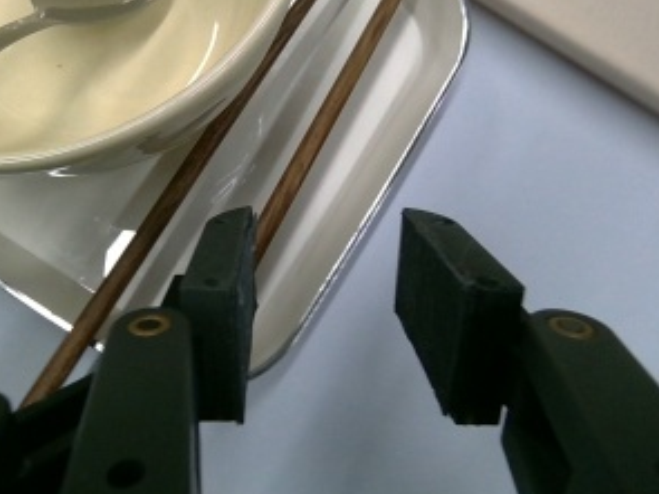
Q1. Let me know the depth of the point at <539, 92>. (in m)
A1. about 0.170 m

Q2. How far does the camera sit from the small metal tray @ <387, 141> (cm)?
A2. about 15.8 cm

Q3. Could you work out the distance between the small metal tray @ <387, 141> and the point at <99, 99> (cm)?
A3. about 8.9 cm

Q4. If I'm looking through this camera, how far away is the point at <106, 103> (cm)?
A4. about 13.6 cm

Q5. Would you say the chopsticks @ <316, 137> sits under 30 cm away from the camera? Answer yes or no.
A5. yes

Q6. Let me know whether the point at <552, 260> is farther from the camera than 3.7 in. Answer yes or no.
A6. yes

